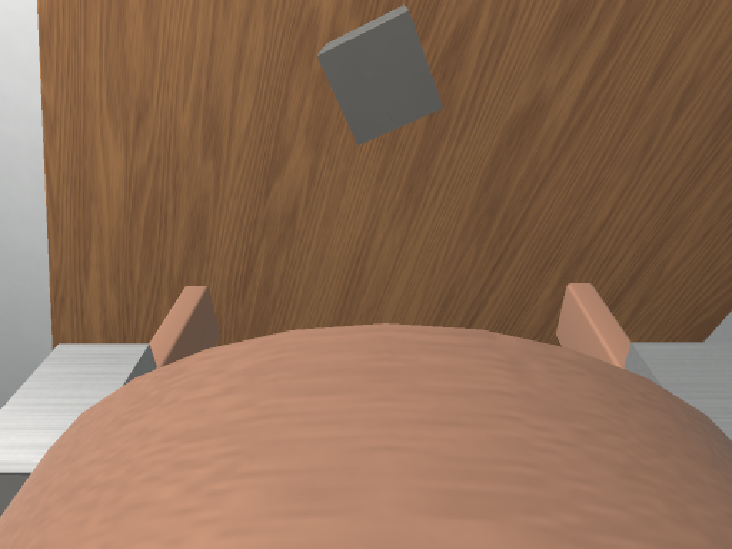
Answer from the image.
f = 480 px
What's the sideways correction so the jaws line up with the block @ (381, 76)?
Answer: To be in line with the block @ (381, 76), the fingertips should slide 0.2 centimeters to the left.
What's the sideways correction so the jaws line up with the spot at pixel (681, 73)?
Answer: To be in line with the spot at pixel (681, 73), the fingertips should slide 20.6 centimeters to the right.
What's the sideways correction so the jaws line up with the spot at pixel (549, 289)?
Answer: To be in line with the spot at pixel (549, 289), the fingertips should slide 15.2 centimeters to the right.
